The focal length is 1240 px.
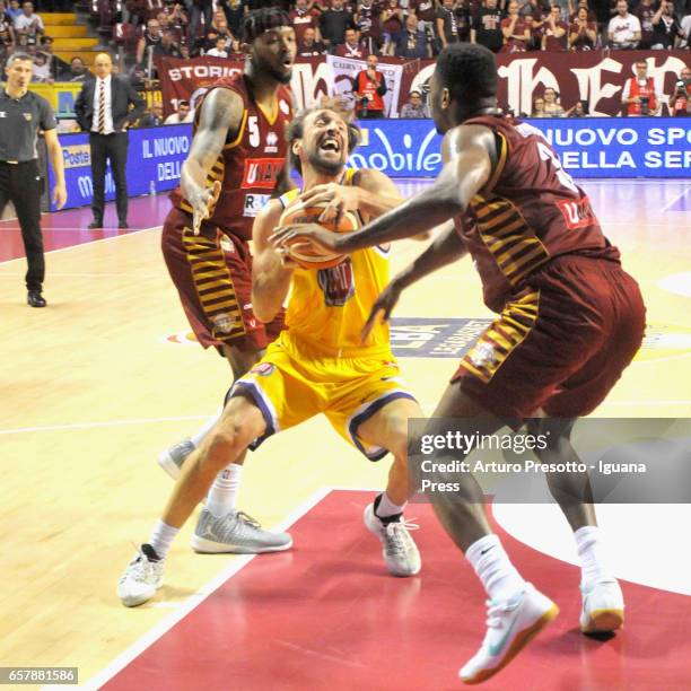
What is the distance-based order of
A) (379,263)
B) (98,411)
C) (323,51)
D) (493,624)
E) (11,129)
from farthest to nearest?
(323,51) → (11,129) → (98,411) → (379,263) → (493,624)

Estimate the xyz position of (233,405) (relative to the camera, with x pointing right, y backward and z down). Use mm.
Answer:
(-404, -4469, 217)

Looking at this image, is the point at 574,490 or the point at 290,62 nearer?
the point at 574,490

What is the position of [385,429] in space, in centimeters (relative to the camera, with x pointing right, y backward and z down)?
(14, -445, 30)

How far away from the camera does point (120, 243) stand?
14.5m

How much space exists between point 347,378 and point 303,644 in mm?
1006

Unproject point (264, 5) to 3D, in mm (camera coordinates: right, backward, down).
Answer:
(-1499, -23047, -6320)

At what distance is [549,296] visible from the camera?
388 centimetres

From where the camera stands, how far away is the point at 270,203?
465 centimetres

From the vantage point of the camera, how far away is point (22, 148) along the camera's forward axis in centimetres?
1055

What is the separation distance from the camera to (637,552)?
4.81 metres

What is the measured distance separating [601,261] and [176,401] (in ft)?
13.1

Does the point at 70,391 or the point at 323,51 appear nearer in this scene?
the point at 70,391

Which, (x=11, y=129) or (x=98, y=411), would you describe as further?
(x=11, y=129)

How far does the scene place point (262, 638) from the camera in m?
4.09

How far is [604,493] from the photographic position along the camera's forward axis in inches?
218

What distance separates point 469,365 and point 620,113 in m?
18.5

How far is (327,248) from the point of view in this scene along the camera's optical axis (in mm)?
3783

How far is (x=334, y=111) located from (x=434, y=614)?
185 cm

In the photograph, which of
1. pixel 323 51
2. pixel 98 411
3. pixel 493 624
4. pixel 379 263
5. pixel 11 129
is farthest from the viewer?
pixel 323 51

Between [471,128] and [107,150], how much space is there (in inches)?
491

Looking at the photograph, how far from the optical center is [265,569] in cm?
475

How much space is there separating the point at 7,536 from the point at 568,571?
231cm
